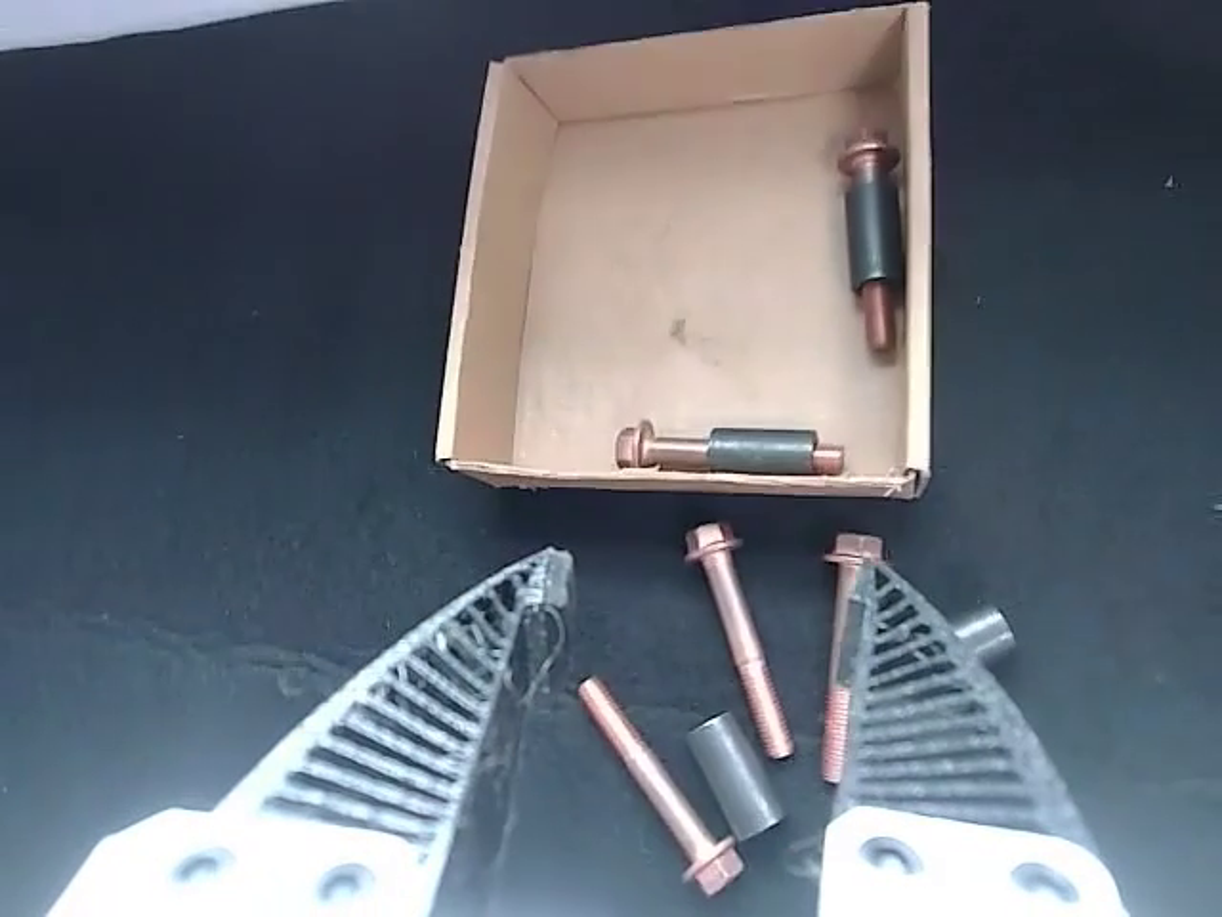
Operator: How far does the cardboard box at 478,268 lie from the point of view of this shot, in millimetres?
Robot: Around 302 mm
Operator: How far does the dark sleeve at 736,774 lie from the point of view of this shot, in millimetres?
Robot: Around 266 mm
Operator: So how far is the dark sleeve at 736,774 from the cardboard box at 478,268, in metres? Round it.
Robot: Around 0.19 m
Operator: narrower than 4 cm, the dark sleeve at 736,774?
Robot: Yes
